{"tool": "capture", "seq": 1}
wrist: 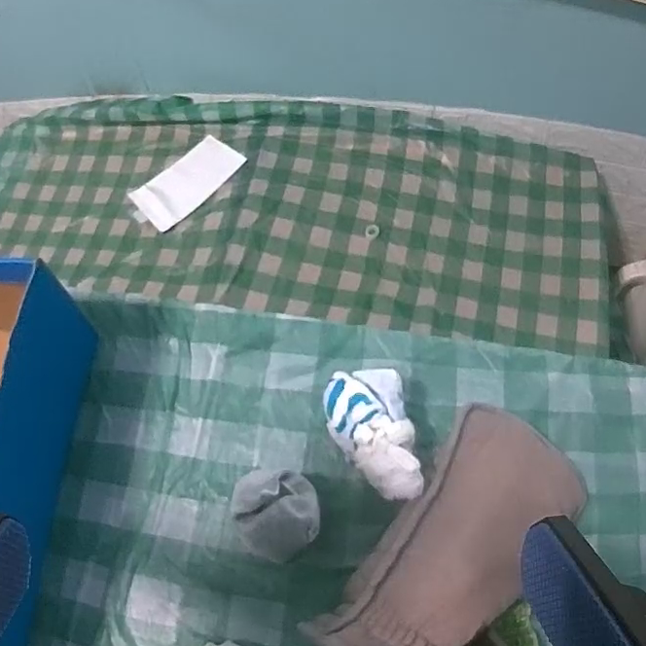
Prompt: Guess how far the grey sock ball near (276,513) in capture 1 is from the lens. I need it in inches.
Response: about 13.8 inches

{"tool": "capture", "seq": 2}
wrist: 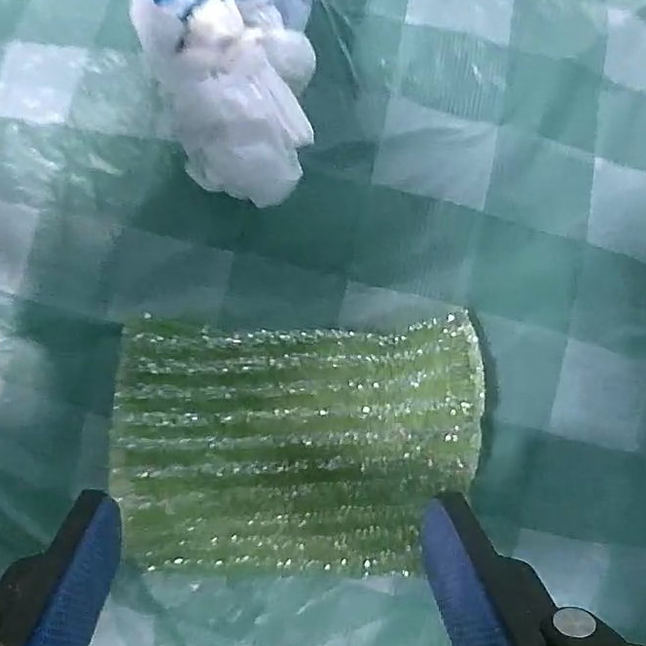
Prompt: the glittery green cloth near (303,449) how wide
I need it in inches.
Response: about 2.8 inches

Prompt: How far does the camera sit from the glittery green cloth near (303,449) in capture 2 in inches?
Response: about 6.5 inches

